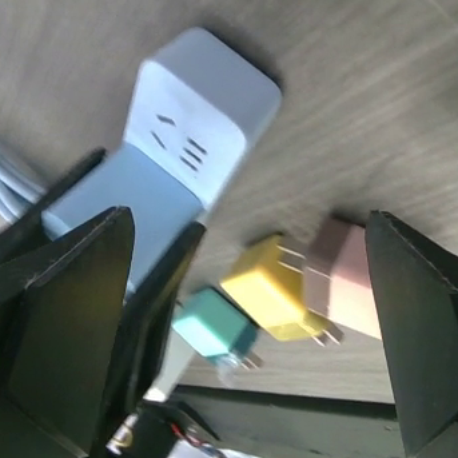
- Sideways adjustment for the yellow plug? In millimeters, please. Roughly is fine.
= 6 to the right
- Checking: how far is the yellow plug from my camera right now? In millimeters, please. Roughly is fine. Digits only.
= 235
